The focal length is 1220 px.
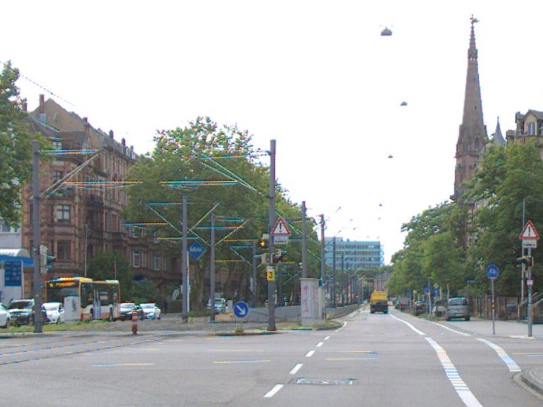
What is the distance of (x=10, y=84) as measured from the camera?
3263 inches

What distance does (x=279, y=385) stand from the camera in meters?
21.3

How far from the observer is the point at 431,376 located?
23600 millimetres

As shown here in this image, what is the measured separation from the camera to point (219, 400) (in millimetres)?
17659

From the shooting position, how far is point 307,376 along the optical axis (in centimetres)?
2332

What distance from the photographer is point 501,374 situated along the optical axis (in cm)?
2449
